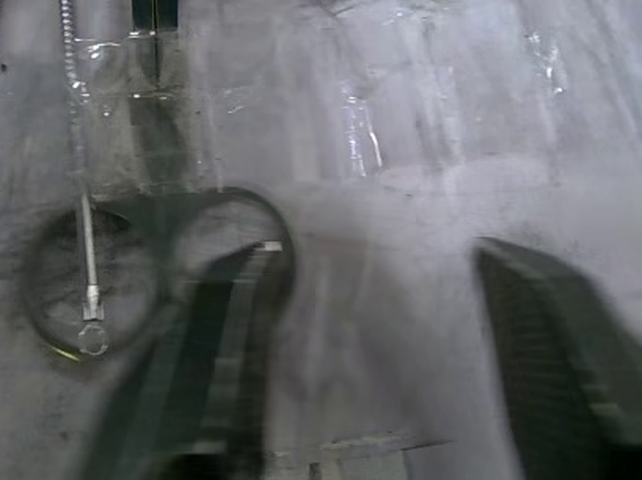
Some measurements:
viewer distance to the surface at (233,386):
2.6 in
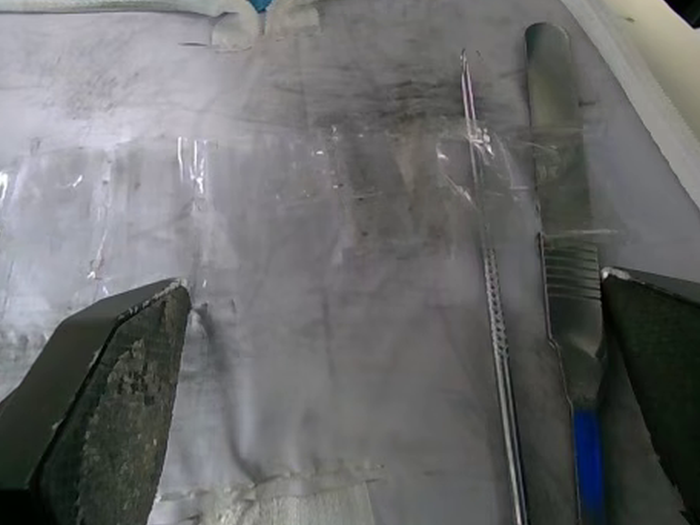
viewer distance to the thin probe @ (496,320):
4.0 in
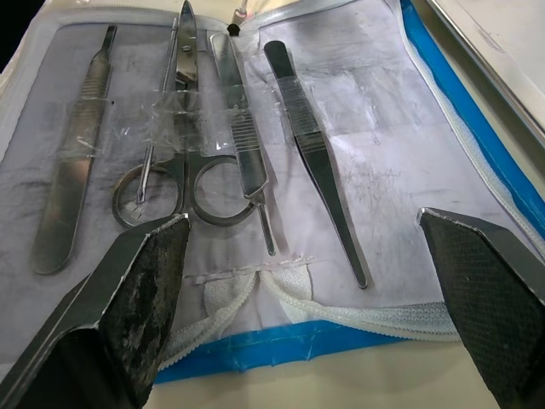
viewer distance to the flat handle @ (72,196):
4.2 in
